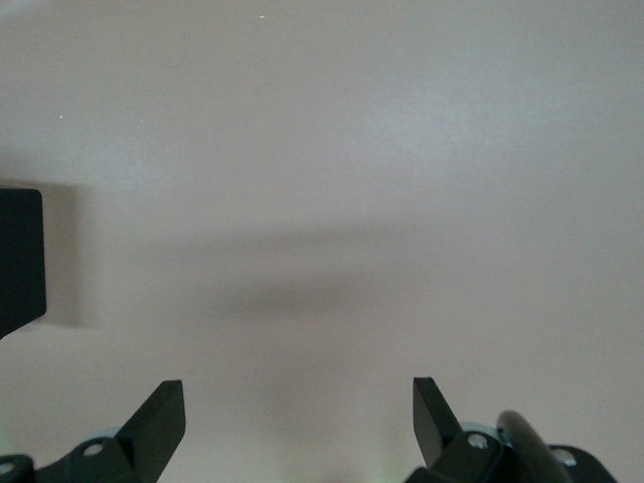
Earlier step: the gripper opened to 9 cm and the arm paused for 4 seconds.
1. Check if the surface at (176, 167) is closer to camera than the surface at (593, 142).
No.
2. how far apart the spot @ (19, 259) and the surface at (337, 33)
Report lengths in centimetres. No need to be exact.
59
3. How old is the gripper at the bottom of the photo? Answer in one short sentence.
The photo can't show how old the gripper is.
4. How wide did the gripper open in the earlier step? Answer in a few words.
9 cm
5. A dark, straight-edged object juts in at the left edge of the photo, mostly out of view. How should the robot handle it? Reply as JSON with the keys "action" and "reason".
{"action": "move the camera to see the whole object before approaching slowly", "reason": "only part of it is in view, so its full shape is unclear"}
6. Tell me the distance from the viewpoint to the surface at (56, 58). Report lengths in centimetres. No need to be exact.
60
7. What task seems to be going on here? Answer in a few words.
Unclear; no object is being held
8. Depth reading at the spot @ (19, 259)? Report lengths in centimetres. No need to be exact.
61
